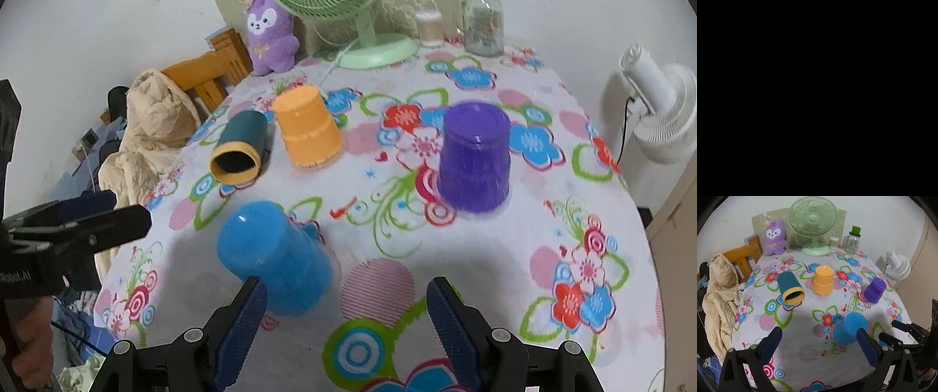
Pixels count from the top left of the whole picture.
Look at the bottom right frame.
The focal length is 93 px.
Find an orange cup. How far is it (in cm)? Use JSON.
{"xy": [823, 280], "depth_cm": 25.2}
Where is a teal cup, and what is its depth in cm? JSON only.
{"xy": [790, 288], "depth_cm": 24.0}
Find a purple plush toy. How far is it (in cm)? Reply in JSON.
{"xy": [774, 237], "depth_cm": 37.7}
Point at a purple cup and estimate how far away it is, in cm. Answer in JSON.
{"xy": [875, 290], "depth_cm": 25.1}
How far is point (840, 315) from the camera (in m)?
0.266
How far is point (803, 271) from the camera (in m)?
0.371
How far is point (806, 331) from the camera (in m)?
0.233
